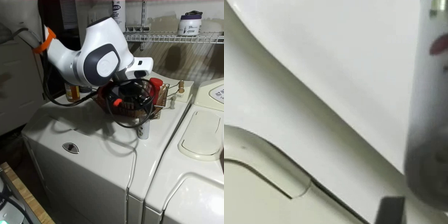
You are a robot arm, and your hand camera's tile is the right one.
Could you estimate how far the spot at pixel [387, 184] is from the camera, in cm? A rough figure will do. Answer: I'd say 31cm.
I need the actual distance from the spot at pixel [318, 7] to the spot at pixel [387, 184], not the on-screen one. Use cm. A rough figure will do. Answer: They're about 11cm apart.
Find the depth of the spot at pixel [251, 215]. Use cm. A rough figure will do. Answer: Around 32cm.
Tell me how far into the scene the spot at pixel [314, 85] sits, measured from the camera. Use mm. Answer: About 276mm.
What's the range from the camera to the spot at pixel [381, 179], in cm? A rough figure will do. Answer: It's 31cm away.
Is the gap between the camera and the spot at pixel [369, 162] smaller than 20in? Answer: yes
